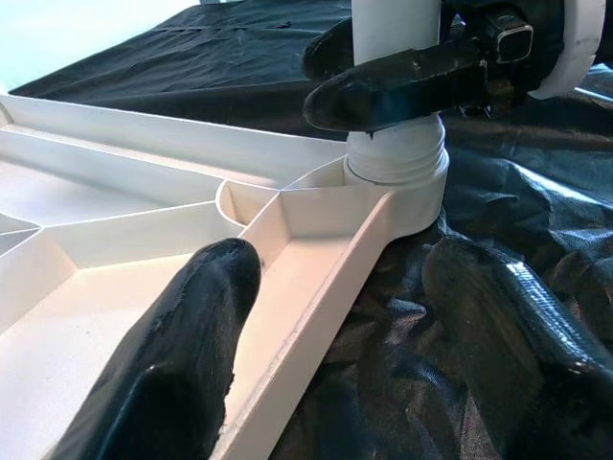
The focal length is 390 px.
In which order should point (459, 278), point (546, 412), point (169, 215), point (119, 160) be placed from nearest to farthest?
point (546, 412)
point (459, 278)
point (169, 215)
point (119, 160)

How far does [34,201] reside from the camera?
293mm

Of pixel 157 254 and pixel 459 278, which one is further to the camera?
pixel 157 254

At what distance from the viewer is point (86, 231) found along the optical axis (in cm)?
20.8

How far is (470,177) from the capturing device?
0.232 meters

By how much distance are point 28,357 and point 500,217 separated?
246 millimetres

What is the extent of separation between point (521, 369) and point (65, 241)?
225mm

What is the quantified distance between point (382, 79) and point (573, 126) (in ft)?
0.588

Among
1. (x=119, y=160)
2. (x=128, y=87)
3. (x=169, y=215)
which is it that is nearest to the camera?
(x=169, y=215)

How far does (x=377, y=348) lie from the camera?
6.41 inches

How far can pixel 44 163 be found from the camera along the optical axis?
0.317m

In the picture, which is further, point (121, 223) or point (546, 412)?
point (121, 223)

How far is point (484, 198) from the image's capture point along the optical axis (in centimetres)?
21.7

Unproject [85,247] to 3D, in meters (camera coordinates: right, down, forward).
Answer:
(-0.124, 0.010, 0.214)

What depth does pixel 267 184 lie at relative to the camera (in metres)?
0.245

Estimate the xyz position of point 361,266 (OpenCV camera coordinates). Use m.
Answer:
(0.022, 0.016, 0.170)

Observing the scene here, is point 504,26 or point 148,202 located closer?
point 504,26

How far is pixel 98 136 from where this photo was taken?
320 millimetres

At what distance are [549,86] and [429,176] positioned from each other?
6.0 centimetres

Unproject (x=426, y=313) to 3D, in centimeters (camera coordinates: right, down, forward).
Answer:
(5.0, 3.7, 16.9)

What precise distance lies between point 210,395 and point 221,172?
0.208 metres

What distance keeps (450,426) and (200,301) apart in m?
0.109

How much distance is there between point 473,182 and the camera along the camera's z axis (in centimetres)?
22.8
